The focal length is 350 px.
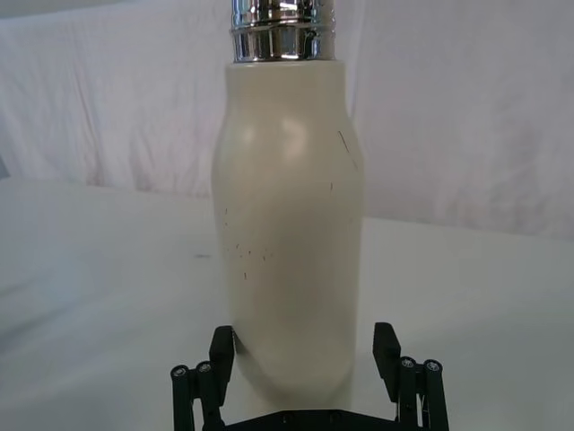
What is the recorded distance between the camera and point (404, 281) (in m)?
0.359

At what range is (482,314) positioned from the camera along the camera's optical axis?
304 millimetres

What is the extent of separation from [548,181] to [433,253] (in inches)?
7.46

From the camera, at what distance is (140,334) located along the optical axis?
11.88 inches

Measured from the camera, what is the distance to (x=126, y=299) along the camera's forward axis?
0.350m

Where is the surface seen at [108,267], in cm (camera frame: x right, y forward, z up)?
(-21.1, 41.2, -5.4)

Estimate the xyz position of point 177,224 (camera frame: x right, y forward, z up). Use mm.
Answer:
(-166, 521, -6)

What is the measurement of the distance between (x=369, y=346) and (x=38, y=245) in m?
0.456

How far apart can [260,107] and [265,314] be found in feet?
0.281

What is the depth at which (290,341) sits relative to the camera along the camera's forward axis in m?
0.157

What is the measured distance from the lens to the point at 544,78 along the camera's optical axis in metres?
0.406

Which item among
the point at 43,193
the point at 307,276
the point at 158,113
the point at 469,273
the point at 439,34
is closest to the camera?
the point at 307,276

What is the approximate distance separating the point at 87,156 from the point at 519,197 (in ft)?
2.592

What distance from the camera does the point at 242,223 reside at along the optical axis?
14.4 centimetres

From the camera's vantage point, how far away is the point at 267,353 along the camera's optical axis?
0.160 m

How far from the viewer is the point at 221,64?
1.790 feet

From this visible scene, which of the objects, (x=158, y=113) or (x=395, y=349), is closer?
(x=395, y=349)

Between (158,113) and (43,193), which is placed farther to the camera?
(43,193)

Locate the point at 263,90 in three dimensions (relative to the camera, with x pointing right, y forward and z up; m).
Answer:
(-0.009, 0.118, 0.044)

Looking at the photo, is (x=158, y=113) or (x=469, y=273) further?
(x=158, y=113)

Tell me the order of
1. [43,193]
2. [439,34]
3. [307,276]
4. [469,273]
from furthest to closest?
[43,193] > [439,34] > [469,273] > [307,276]

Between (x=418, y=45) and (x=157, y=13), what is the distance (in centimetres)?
40.3

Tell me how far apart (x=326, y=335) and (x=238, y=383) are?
0.423 ft
